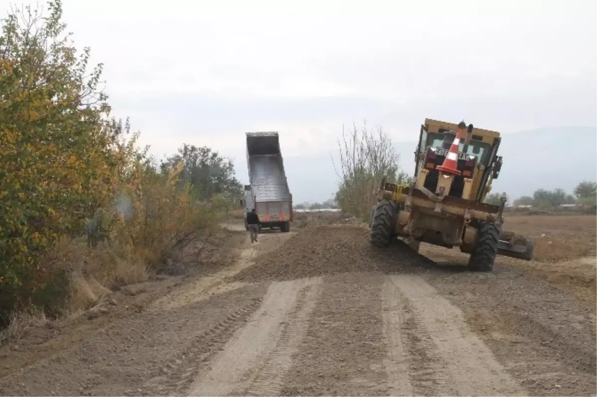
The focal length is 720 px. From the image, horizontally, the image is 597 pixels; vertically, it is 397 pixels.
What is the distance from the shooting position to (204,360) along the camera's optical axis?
838cm

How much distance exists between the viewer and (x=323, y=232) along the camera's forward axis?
82.1 ft

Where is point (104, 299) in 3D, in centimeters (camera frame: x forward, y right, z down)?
(1451, -389, 203)

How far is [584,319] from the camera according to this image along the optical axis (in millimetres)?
10281

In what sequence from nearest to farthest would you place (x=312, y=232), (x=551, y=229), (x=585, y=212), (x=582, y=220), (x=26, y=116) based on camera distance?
(x=26, y=116), (x=312, y=232), (x=551, y=229), (x=582, y=220), (x=585, y=212)

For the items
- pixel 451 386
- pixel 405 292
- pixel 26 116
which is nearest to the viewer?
pixel 451 386

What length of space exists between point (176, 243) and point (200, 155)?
145ft

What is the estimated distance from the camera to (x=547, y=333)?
9227mm

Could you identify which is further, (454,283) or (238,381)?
(454,283)

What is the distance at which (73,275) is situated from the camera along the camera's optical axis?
47.3ft

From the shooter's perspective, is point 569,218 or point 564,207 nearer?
point 569,218

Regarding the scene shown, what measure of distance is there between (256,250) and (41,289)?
15.4m

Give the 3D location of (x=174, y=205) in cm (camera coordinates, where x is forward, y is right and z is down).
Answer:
(2097, -359, 19)

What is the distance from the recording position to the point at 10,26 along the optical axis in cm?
1355

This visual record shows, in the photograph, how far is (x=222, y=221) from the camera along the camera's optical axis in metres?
25.4

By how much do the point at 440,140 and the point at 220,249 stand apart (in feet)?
47.7

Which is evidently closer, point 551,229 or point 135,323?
point 135,323

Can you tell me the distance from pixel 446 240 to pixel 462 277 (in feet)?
4.90

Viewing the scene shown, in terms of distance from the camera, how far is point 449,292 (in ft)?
43.5

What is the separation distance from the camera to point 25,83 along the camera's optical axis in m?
12.2

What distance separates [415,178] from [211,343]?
8853 millimetres

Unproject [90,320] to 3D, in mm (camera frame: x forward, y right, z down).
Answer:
(12023, -3464, 2024)

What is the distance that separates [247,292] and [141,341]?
4.87 metres
